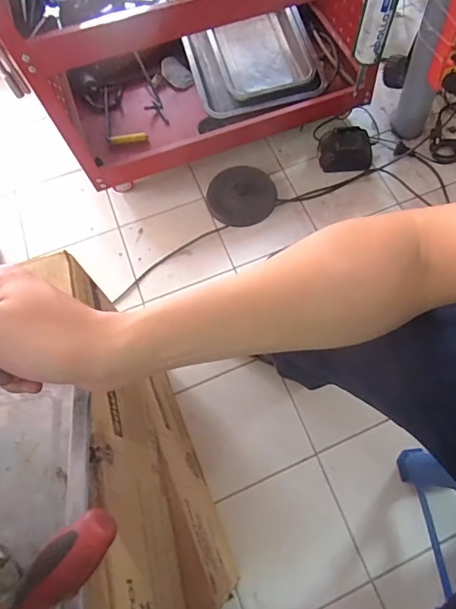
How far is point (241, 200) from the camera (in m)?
1.010
